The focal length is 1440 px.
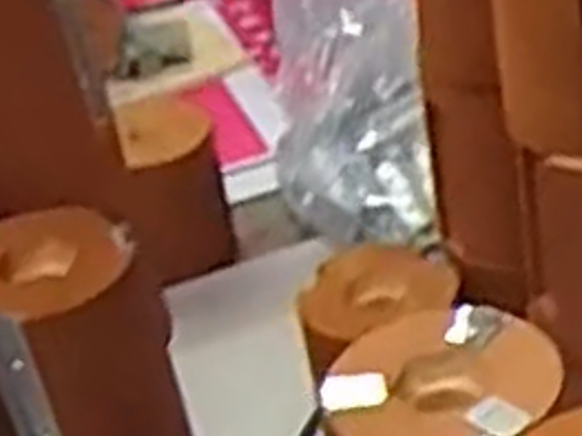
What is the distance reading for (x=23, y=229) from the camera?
0.611 m

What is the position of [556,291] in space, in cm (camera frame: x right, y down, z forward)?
(11.7, 3.2, 62.8)

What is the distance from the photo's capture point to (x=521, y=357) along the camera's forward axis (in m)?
0.467

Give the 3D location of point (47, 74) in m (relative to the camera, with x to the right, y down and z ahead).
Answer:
(-0.097, -0.057, 0.606)

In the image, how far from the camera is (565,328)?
64.0 cm

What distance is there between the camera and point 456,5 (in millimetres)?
650

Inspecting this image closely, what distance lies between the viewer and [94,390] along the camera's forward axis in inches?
23.43

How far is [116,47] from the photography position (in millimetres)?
1148

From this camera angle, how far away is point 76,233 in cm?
61.0

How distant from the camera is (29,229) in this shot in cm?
61.2

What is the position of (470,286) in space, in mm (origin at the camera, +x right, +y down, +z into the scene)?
(87, 33, 698)

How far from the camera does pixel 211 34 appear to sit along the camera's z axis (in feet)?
3.911

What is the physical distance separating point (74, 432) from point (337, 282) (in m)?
0.172
